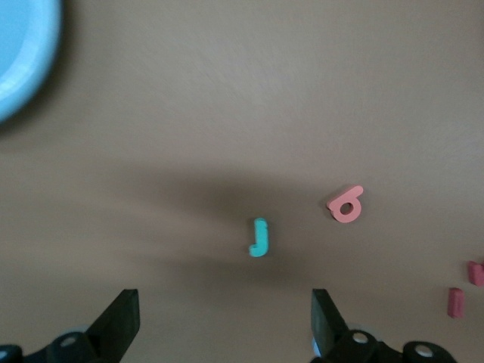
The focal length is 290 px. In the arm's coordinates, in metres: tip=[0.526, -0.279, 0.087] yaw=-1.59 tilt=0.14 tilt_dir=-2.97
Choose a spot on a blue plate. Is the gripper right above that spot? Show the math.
Blue plate: pixel (29, 22)
Going straight down, the gripper lands at: (229, 234)
Error right in the picture ≈ -0.136 m
Error up in the picture ≈ 0.167 m
Picture right, in the arm's axes = (cos(yaw), sin(yaw)) = (cos(-1.59), sin(-1.59)) = (-0.019, -1.000)
Picture up, in the arm's axes = (-sin(yaw), cos(yaw)) = (1.000, -0.019)
Move = error right * picture right + error up * picture up = -0.136 * (-0.019, -1.000) + 0.167 * (1.000, -0.019) = (0.170, 0.133) m
New position = tip + move = (0.526, -0.279) + (0.170, 0.133) = (0.696, -0.146) m
Length of the move = sqrt(0.170^2 + 0.133^2) = 0.216 m
Lined up (within 0.02 m)? 0.216 >= 0.02, so no
